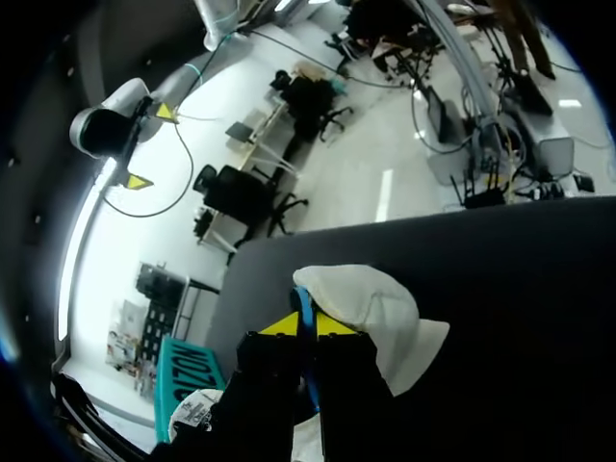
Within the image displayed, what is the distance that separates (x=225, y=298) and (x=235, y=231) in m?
2.312

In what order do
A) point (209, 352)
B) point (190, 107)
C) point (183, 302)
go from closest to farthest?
point (209, 352) < point (183, 302) < point (190, 107)

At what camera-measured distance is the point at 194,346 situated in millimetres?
464

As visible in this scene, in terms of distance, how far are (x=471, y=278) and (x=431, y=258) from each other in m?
0.047

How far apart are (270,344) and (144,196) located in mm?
3146

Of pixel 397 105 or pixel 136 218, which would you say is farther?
pixel 136 218

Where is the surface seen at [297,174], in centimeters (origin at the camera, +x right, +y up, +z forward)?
(-17.0, 87.8, 277.5)

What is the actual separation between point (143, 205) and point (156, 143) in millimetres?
980

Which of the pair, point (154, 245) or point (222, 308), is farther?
point (154, 245)

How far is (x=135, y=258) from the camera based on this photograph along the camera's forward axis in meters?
1.997

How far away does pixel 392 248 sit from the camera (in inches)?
8.47

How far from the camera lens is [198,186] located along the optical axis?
5.134ft

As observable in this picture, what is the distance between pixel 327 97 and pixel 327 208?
7.874ft

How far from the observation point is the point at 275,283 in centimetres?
38.0

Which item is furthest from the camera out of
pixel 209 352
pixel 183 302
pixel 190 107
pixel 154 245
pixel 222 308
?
pixel 190 107

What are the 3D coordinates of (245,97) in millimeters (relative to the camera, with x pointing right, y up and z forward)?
(-1197, 2608, 3019)

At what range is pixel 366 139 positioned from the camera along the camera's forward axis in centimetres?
183.6

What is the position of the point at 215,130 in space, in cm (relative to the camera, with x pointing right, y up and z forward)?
(-155.4, 174.9, 274.6)

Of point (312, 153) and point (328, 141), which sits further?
point (312, 153)

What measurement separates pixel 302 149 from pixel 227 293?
3.026 m

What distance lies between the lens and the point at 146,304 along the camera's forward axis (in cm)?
178.9

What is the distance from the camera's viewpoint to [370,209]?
4.518ft

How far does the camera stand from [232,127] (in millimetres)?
2578
